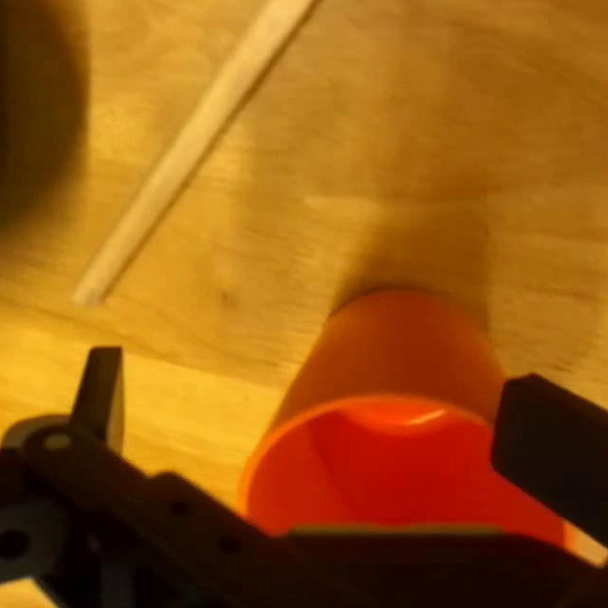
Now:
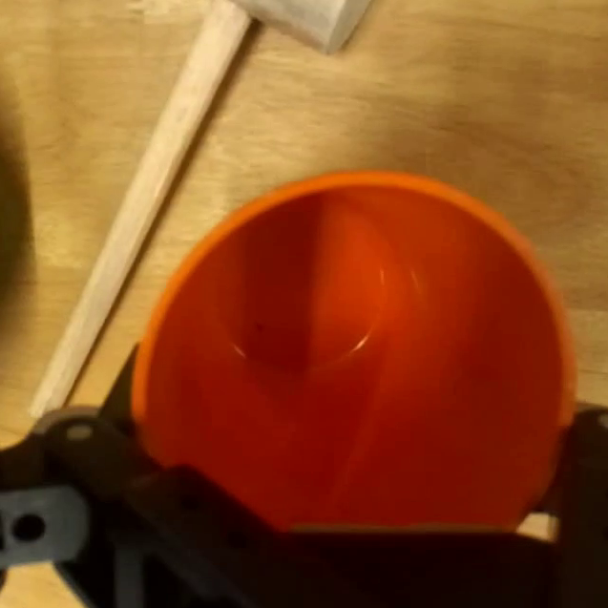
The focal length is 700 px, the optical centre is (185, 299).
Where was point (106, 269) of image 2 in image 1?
[172, 172]
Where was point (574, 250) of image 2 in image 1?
out of view
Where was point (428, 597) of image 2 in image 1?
on the gripper
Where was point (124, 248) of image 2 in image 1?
[194, 153]
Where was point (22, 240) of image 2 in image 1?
[76, 129]
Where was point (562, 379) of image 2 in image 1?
moved
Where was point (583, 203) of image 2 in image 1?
out of view
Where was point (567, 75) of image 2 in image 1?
out of view
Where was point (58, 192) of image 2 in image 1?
[121, 84]
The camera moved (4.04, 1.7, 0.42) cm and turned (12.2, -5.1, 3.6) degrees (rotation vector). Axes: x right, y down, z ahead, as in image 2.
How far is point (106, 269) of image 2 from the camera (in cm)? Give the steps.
Same point in image 1: (172, 172)
Lens distortion: small
Without the rotation = (172, 172) rotated by (-12.2, 5.1, -3.6) degrees = (231, 321)
Shift in x = 231 - 106 = 125 px
Pixels from centre = 231 - 185 = 46 px
Depth = (focal length * move right - pixels from centre * move ahead) / shift = (700 * 4.04 - 46 * 0.42) / 125 = (2828 - 19.32) / 125 = 2808.68 / 125 = 22.5 cm
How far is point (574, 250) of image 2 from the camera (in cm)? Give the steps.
Same point in image 1: out of view, so can't triangulate
Depth by eye: about 19.4 cm
